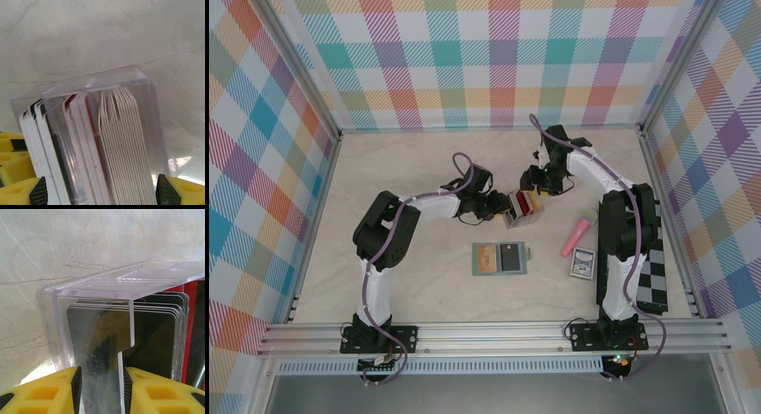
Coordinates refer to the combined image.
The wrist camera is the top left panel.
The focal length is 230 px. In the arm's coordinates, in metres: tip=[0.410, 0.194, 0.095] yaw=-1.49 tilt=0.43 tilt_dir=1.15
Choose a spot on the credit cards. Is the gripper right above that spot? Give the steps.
Credit cards: at (115, 149)
Spot straight below the gripper: (116, 166)
Error right in the image ≈ 0.000 m
Error up in the image ≈ 0.008 m
Image right, in the arm's axes = (cos(yaw), sin(yaw)) = (cos(-1.49), sin(-1.49)) = (0.081, -0.997)
Image up, in the arm's axes = (-sin(yaw), cos(yaw)) = (0.997, 0.081)
Move = error right × image right + error up × image up = 0.000 × (0.081, -0.997) + 0.008 × (0.997, 0.081) = (0.008, 0.001) m
New position = tip + move = (0.410, 0.194) + (0.008, 0.001) = (0.418, 0.195) m
Distance to move = √(0.008² + 0.001²) = 0.008 m
Lined up (within 0.02 m)? 0.008 < 0.02, so yes
